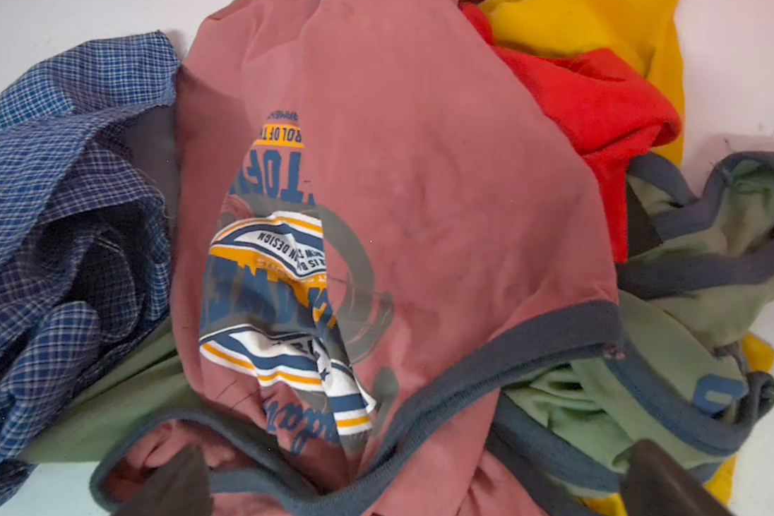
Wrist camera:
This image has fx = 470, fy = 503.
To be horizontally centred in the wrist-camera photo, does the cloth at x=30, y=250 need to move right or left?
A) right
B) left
A)
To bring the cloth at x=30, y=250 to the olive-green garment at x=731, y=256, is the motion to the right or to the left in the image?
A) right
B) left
A)
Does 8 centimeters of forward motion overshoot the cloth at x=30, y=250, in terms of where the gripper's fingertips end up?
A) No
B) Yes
A)
